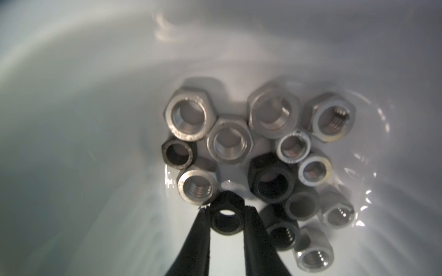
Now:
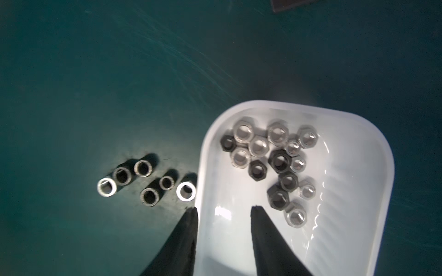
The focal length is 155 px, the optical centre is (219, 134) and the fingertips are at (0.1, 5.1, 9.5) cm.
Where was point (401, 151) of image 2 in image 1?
out of view
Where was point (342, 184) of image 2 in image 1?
[409, 200]
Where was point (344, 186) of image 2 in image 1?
[412, 204]
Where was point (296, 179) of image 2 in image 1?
[313, 196]
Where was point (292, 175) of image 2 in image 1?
[306, 191]
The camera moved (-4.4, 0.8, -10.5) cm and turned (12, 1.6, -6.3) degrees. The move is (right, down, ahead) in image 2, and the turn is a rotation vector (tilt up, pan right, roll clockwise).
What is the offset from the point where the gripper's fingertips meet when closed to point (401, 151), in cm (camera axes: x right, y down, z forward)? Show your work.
Same point in image 1: out of view, so can't triangulate
Depth by eye ≈ 19.1 cm
Right of the camera ≈ 22.5 cm
Down from the camera ≈ 1.9 cm
Offset = (right, down, depth) − fingertips = (22.5, 1.9, 19.1) − (0.1, 5.1, 9.5) = (22.4, -3.2, 9.6) cm
Would closing now pinch that exact spot? no
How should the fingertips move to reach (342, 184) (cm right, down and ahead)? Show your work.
Same point in image 1: (409, 200)
Lens distortion: small
With the camera's turn undone = (409, 200) rotated by (-12, -1.6, 6.3) degrees = (412, 263)
Disparity in y = 263 − 184 = 79 px
Pixels from centre = 263 − 134 = 129 px
Depth = (focal length × move down − pixels from centre × move ahead) / disparity = (155 × 0.8 − 129 × (-10.5)) / 79 = (124 − (-1354.5)) / 79 = 1478.5 / 79 = 18.7 cm
Right of the camera ≈ 14.8 cm
Down from the camera ≈ 5.6 cm
Offset = (right, down, depth) − fingertips = (14.8, 5.6, 18.7) − (0.1, 5.1, 9.5) = (14.7, 0.5, 9.2) cm
Would closing now pinch that exact spot? no
